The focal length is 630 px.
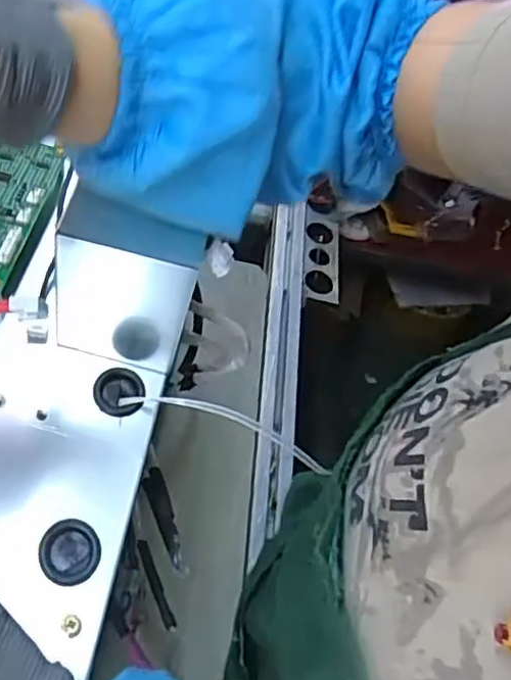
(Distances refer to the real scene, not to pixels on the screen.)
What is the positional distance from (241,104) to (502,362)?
138mm

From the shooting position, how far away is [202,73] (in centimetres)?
23.2

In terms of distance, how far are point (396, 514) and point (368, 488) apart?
0.74 inches

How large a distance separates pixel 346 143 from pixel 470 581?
0.589 ft

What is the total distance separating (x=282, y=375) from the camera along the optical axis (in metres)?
0.780

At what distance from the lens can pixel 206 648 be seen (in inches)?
23.36

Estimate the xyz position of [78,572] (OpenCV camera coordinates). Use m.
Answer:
(-0.088, 0.111, 0.315)

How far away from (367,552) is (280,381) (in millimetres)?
510

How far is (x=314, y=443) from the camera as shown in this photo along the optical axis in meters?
1.598

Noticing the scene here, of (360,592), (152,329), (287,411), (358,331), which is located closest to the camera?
(360,592)

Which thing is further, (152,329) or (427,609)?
(152,329)

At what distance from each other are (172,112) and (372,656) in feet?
0.680

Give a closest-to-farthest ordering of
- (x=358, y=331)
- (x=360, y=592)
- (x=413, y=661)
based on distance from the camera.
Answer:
1. (x=413, y=661)
2. (x=360, y=592)
3. (x=358, y=331)

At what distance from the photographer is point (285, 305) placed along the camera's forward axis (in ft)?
2.752

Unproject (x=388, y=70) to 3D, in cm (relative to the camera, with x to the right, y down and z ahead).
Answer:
(5.8, -12.1, 28.3)

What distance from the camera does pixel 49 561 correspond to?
314 millimetres

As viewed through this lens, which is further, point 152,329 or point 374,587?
point 152,329

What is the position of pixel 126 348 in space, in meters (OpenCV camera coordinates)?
(-0.078, 0.004, 0.372)

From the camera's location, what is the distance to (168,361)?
38.0 centimetres

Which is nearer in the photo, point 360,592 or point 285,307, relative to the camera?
point 360,592

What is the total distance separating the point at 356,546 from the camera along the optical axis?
269mm

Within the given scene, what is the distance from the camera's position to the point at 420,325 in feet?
5.175

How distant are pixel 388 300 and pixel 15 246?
125.1 cm
